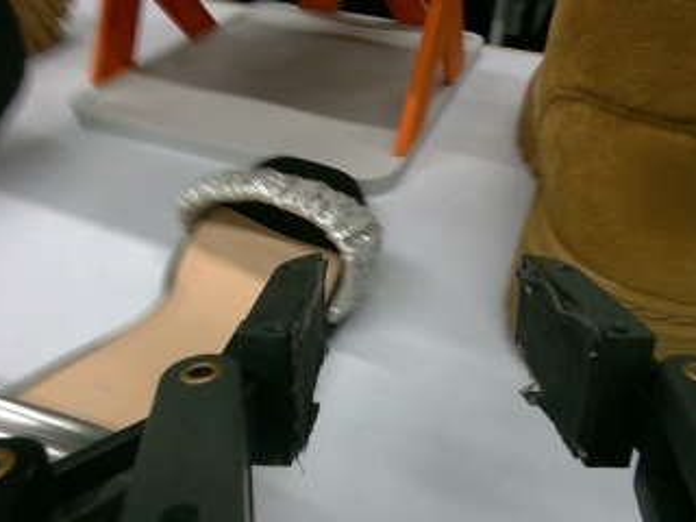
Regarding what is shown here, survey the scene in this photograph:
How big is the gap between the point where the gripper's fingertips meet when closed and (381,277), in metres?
0.11

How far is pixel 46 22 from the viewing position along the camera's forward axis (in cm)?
41.7

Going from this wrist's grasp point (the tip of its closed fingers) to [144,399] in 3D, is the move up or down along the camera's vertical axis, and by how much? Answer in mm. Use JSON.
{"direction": "down", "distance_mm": 32}

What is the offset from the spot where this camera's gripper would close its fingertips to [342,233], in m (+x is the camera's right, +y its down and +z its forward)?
(-0.018, -0.017, 0.071)

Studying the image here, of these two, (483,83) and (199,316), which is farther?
(483,83)

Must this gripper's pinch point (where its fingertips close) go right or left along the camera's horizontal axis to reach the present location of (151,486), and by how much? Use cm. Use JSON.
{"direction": "left", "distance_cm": 3.7}

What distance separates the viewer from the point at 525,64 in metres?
0.41

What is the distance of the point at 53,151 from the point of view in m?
0.31

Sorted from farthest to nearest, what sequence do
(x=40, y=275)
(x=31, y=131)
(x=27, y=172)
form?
(x=31, y=131)
(x=27, y=172)
(x=40, y=275)

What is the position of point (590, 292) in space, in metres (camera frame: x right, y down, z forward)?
(0.044, 0.006, 0.082)

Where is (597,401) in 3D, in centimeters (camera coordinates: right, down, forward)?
(3.8, 2.2, 7.0)

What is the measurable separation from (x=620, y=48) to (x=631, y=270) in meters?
0.07

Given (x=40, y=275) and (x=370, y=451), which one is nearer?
(x=370, y=451)

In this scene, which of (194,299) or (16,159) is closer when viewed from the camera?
(194,299)

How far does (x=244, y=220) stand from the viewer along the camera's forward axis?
23.1cm

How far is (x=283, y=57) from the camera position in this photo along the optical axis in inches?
15.48

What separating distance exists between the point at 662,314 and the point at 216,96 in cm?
31.0

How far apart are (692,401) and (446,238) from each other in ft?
0.62

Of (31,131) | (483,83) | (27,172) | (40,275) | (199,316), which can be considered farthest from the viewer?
(483,83)

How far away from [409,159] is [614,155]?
0.517 ft

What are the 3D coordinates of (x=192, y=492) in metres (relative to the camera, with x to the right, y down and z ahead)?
(-0.016, 0.024, 0.050)

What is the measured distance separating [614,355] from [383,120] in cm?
27.1

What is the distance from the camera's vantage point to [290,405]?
7.5 centimetres

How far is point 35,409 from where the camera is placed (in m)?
0.10

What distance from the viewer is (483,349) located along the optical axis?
7.63 inches

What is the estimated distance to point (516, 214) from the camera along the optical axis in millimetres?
255

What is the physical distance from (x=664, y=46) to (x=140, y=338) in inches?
7.06
